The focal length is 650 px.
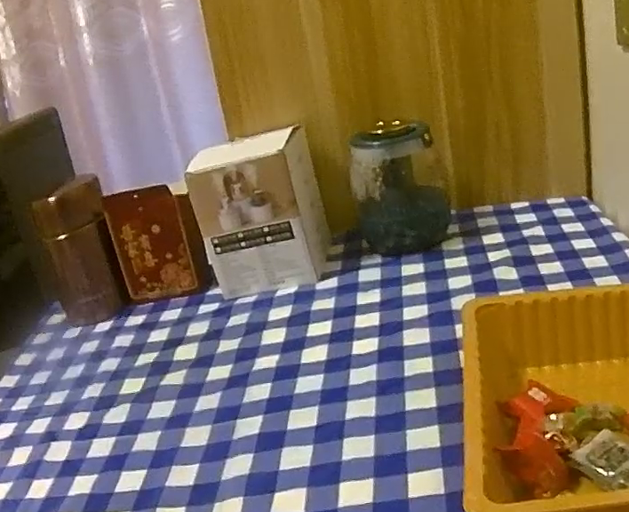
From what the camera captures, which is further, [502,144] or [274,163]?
[502,144]

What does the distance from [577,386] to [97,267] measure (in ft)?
2.158

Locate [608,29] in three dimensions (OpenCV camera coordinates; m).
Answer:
(0.345, -0.301, 0.747)

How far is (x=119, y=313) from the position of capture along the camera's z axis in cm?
92.7

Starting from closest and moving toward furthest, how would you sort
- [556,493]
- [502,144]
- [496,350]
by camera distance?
[556,493]
[496,350]
[502,144]

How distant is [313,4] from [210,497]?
634 mm

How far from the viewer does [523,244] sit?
81.8cm

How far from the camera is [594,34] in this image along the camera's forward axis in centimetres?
80.3

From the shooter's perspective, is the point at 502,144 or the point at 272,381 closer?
the point at 272,381

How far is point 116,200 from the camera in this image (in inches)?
34.20

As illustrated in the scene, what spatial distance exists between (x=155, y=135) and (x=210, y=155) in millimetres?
1022

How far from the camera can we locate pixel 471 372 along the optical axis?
478mm

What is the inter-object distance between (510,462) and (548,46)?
643 millimetres

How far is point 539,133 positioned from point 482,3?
207mm

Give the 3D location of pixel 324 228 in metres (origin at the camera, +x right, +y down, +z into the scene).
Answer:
(0.014, -0.039, 0.936)

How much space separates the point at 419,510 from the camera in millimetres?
445

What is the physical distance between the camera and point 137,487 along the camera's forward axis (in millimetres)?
556

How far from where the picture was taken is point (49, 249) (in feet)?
2.911

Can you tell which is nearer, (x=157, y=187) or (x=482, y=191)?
(x=157, y=187)

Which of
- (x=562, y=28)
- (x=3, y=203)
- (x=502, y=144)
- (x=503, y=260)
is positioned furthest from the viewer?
(x=3, y=203)

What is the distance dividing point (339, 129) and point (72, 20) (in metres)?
1.157

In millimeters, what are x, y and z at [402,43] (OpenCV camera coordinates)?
(105, -291, 869)

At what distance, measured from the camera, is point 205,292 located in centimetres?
91.4
